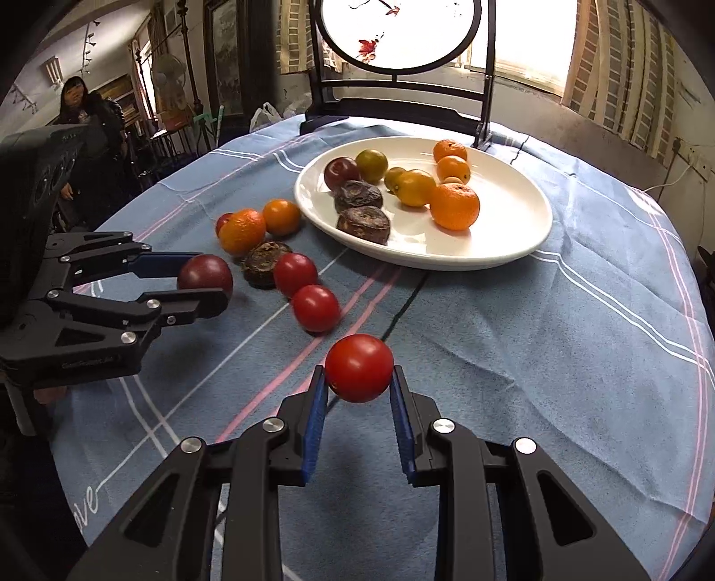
**To focus on the dark purple fruit @ 341,170 instead of the red tomato @ 358,364, should a photographer set the lens nearer or farther?**
farther

**If the photo were flipped upside down, which of the red tomato @ 358,364 or the dark purple fruit @ 341,170 would end up nearer the bottom edge?**
the dark purple fruit

